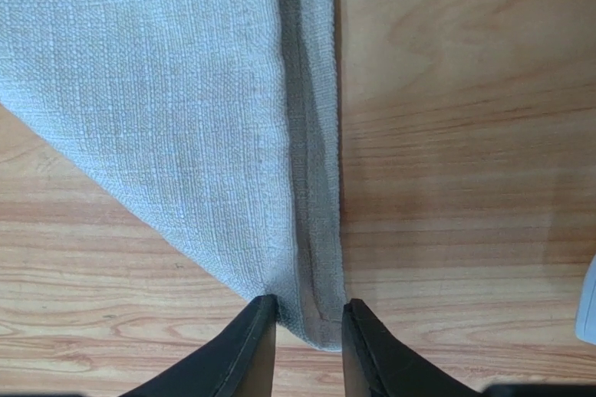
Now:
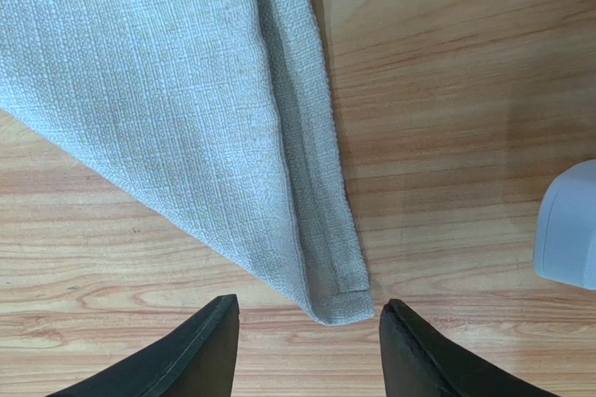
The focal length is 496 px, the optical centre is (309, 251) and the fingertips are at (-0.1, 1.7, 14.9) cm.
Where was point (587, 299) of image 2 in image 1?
out of view
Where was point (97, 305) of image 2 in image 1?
[131, 334]
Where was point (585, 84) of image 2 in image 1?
out of view
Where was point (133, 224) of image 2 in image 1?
[176, 260]
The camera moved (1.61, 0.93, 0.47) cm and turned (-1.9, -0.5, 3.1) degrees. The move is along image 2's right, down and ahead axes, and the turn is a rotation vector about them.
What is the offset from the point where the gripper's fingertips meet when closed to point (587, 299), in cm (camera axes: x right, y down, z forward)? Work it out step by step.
In image 1: out of view, so can't triangulate
Depth ≈ 16.2 cm
Right of the camera = (x - centre x) · depth / focal length = (587 - 309) · 16.2 / 496 = 9.1 cm
Down from the camera = (y - centre y) · depth / focal length = (299 - 251) · 16.2 / 496 = 1.6 cm
Offset = (right, down, depth) - fingertips = (9.1, 1.6, 16.2) - (-0.1, 1.7, 14.9) = (9.2, -0.1, 1.3) cm
Between the fingers? no
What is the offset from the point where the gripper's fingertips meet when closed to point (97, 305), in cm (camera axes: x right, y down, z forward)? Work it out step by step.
In image 1: (131, 334)
Lens distortion: small
Corrected for the turn = (131, 334) rotated by (1.9, 0.5, -3.1) degrees = (141, 326)
Parallax in x = 141 - 97 = 44 px
Pixels from centre = 141 - 309 = -168 px
Depth = (focal length · move right - pixels from centre · move ahead) / parallax = (496 · 1.61 - (-168) · 0.47) / 44 = (798.56 - (-78.96)) / 44 = 877.52 / 44 = 19.9 cm
Right of the camera = (x - centre x) · depth / focal length = (97 - 309) · 19.9 / 496 = -8.5 cm
Down from the camera = (y - centre y) · depth / focal length = (305 - 251) · 19.9 / 496 = 2.2 cm
Offset = (right, down, depth) - fingertips = (-8.5, 2.2, 19.9) - (-0.1, 1.7, 14.9) = (-8.4, 0.5, 5.0) cm
Between the fingers? no
